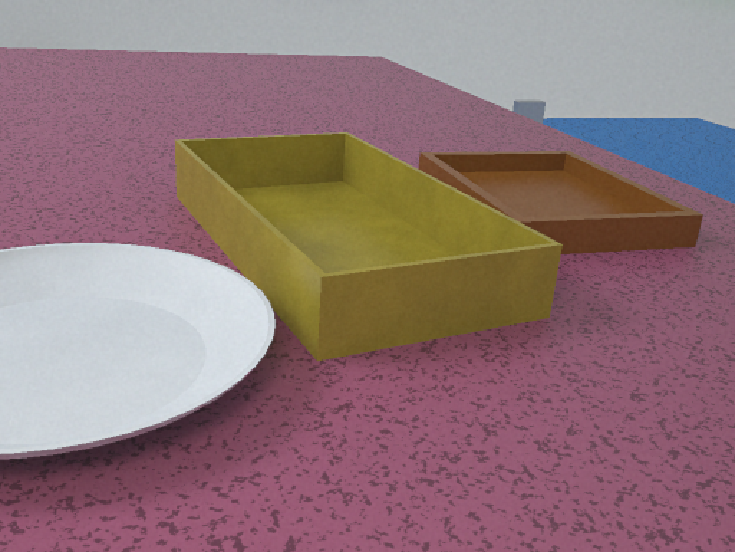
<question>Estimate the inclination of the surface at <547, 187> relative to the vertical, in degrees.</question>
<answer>90</answer>
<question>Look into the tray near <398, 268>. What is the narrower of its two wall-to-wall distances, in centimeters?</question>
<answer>13.7</answer>
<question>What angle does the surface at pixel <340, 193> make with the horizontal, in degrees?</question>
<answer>0</answer>
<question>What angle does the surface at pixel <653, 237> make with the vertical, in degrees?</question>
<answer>0</answer>
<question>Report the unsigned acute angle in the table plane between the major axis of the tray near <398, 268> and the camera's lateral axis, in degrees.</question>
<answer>63</answer>
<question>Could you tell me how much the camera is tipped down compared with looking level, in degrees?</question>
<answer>23</answer>
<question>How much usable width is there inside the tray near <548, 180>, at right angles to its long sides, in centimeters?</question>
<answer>13.2</answer>
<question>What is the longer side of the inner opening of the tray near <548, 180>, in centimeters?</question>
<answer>16.7</answer>
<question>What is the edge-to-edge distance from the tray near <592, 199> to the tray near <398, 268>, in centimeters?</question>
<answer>3.8</answer>
